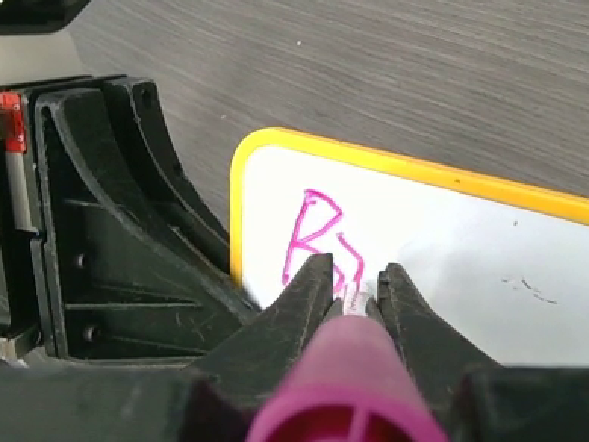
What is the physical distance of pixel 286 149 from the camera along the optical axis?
0.199 m

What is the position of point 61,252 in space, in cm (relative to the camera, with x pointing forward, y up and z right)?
(21.5, -1.1, -8.0)

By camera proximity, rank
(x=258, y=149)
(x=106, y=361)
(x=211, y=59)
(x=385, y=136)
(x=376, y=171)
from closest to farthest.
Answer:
(x=376, y=171), (x=258, y=149), (x=106, y=361), (x=385, y=136), (x=211, y=59)

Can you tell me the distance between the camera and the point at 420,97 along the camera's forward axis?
342mm

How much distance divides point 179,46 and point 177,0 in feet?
0.153

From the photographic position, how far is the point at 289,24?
16.29 inches

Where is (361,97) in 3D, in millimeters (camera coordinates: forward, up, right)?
(364, 77, 42)

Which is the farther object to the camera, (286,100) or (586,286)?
(286,100)

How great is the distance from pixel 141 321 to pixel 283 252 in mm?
61

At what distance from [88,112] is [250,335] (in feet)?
0.467

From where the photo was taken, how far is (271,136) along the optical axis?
7.97 inches

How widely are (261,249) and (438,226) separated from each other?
0.070m

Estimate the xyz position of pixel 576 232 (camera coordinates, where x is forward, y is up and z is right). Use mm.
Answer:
(148, -3, 74)

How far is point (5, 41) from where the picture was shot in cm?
21.3

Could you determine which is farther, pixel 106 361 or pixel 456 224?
pixel 106 361

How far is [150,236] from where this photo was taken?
0.710ft

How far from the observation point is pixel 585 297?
15.1cm

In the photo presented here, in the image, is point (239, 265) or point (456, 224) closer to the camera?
point (456, 224)

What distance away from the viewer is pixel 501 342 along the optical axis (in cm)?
16.9

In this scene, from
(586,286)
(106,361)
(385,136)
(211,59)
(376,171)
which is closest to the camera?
(586,286)

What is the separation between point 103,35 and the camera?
20.32 inches

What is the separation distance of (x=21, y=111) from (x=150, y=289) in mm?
74

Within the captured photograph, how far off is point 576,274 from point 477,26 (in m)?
0.230
